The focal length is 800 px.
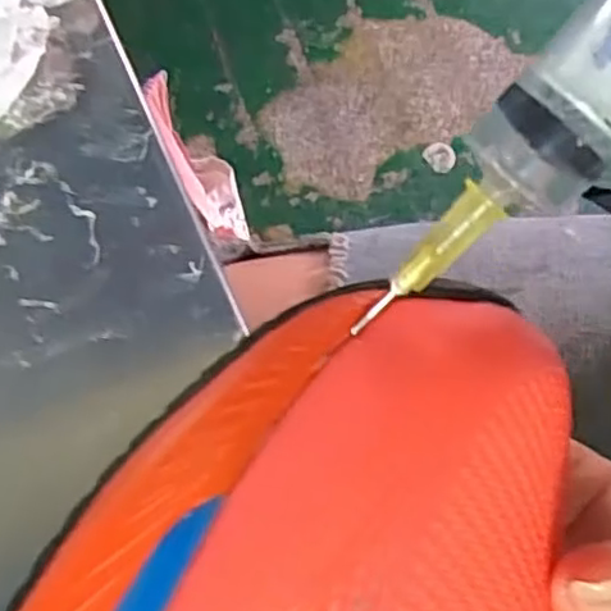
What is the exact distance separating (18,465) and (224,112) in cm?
98.1

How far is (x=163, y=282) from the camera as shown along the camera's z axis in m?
0.258

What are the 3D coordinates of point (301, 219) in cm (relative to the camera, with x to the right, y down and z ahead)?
(-0.5, -11.7, 109.9)

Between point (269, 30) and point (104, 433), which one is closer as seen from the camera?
point (104, 433)

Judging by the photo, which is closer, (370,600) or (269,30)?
(370,600)

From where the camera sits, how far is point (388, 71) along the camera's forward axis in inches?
46.58

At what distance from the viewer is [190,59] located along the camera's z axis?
3.896ft

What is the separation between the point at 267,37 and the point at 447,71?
27.5cm

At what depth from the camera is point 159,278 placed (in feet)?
0.849

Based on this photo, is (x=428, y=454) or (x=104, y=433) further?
(x=104, y=433)

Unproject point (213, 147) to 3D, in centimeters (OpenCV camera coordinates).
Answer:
(-13.1, -22.4, 114.0)

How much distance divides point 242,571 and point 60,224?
193 mm

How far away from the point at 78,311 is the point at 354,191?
2.874 feet

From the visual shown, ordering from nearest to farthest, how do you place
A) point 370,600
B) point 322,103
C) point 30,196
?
point 370,600 → point 30,196 → point 322,103

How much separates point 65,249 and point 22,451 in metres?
0.067

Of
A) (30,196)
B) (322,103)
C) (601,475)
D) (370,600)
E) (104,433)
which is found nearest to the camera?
(370,600)

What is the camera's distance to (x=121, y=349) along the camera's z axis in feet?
0.819

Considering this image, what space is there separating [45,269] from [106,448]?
64mm

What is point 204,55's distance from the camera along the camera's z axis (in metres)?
1.197

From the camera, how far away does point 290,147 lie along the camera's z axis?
1137mm

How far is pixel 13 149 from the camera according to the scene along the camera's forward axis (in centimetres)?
27.9

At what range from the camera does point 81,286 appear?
25.8 cm

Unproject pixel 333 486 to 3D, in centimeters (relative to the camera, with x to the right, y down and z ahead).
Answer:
(0.4, 2.3, 10.2)
